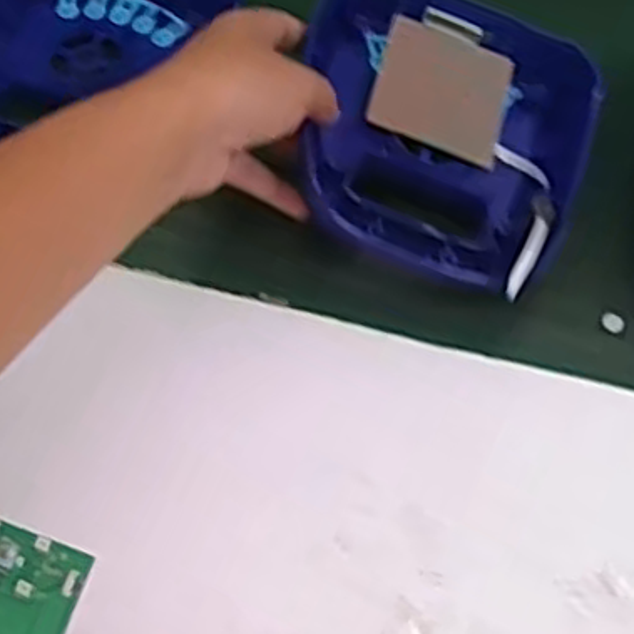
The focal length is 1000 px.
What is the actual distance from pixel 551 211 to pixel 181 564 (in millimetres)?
259

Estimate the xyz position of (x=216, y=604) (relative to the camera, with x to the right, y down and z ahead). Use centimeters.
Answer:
(-4.5, 12.6, 45.5)

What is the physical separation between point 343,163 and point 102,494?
0.21m

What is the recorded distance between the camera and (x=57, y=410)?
48.8 centimetres

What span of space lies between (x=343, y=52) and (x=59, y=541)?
1.007ft

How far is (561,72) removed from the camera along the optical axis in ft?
1.96

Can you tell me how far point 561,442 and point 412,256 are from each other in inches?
4.41

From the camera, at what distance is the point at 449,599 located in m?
0.47

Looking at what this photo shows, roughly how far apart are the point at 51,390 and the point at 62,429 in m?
0.02

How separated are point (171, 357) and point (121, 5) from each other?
0.879 ft

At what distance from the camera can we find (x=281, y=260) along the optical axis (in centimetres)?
64.0

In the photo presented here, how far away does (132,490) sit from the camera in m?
0.48

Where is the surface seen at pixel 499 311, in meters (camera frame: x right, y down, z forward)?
(0.111, -0.005, 0.640)

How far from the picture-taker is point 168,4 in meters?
0.65

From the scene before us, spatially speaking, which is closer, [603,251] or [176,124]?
[176,124]

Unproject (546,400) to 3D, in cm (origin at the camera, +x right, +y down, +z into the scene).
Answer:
(10.7, 3.8, 50.0)

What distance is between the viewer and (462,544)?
47.7cm

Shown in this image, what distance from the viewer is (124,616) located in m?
0.45

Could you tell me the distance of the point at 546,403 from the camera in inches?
19.67
